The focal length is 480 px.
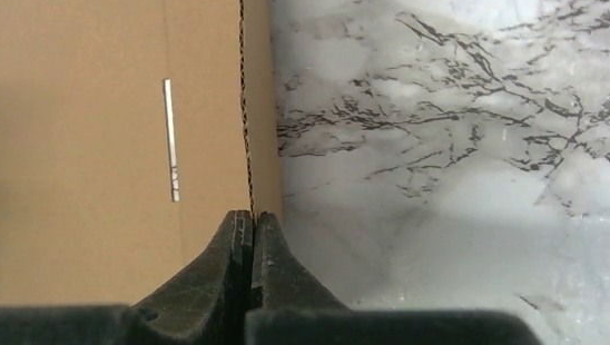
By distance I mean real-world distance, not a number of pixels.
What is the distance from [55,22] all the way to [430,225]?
221 mm

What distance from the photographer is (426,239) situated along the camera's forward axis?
188mm

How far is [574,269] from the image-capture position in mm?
169

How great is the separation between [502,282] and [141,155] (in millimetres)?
172

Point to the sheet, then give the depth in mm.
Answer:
[43, 91], 263 mm

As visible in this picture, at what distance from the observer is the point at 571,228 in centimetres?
16.9

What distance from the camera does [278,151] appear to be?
0.686ft

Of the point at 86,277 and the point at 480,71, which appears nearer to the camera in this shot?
the point at 480,71

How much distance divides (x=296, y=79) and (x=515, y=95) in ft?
0.28

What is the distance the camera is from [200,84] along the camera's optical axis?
0.22 meters

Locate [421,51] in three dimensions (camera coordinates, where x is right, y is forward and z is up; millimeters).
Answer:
(43, 183, 45)

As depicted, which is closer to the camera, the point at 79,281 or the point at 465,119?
the point at 465,119

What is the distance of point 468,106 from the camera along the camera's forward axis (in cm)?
17.8

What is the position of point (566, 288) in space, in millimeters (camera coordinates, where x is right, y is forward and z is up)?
(89, 171, -40)

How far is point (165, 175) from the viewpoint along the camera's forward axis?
0.23 meters

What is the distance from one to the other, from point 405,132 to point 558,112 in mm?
51

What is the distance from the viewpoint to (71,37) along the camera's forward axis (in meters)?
0.25
